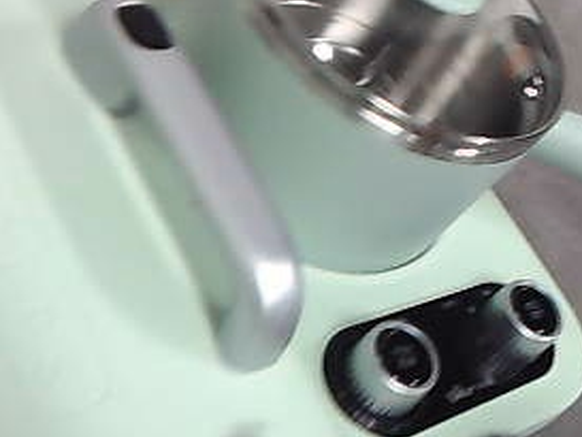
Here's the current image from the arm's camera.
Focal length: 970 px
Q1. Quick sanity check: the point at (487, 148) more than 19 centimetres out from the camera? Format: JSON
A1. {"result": true}

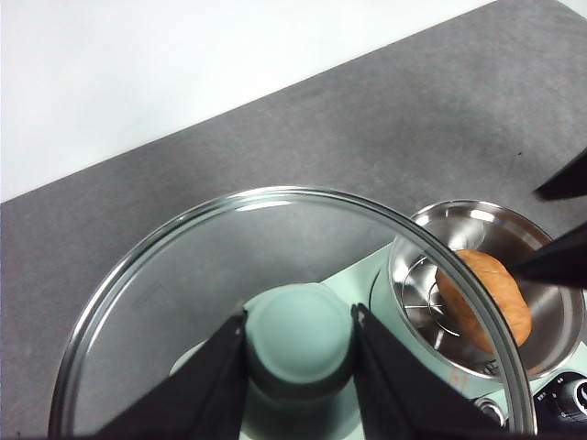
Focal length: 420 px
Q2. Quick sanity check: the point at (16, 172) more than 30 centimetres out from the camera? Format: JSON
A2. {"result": true}

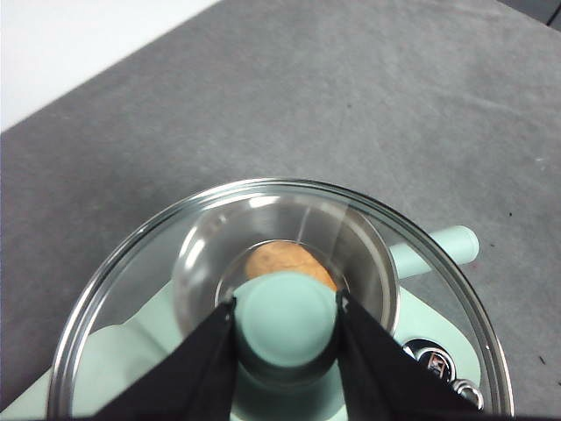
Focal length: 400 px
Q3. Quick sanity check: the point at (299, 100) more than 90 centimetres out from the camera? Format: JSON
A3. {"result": false}

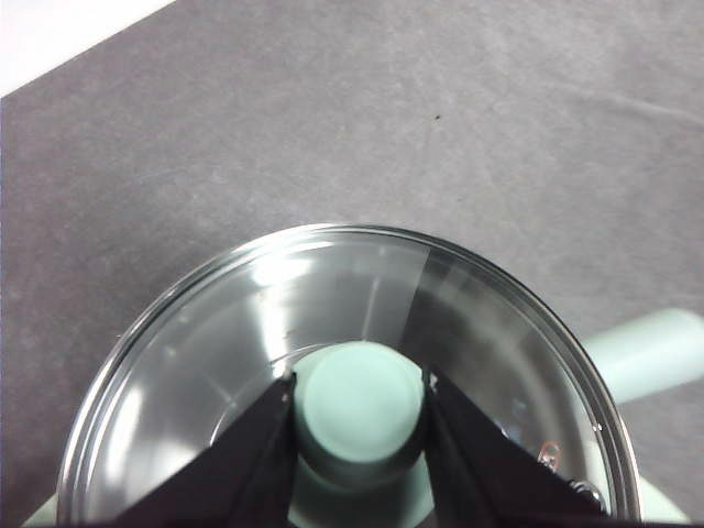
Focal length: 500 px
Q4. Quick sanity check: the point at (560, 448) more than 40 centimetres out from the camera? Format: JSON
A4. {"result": false}

